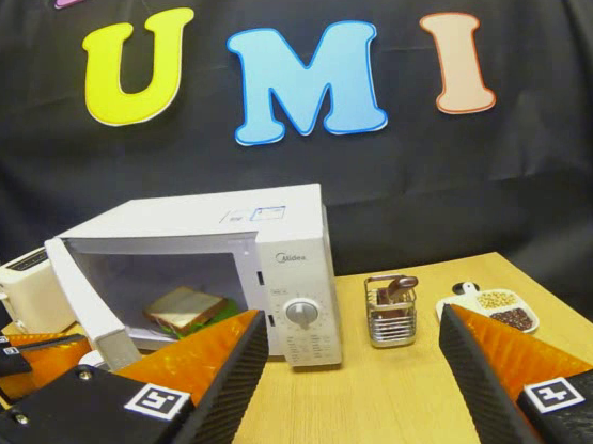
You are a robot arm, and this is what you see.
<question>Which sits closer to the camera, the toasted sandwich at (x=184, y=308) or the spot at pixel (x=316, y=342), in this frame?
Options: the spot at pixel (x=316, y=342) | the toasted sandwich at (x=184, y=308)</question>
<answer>the spot at pixel (x=316, y=342)</answer>
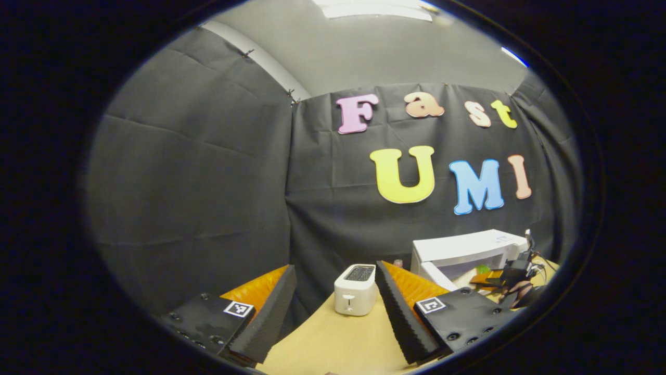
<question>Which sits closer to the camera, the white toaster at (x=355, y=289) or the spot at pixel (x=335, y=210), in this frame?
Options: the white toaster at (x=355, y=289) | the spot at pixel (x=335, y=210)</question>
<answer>the white toaster at (x=355, y=289)</answer>
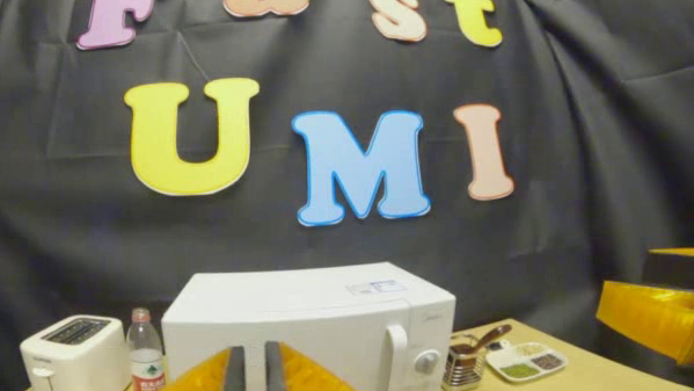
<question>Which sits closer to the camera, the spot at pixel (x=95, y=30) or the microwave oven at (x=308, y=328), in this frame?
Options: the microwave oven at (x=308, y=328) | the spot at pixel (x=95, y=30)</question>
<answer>the microwave oven at (x=308, y=328)</answer>
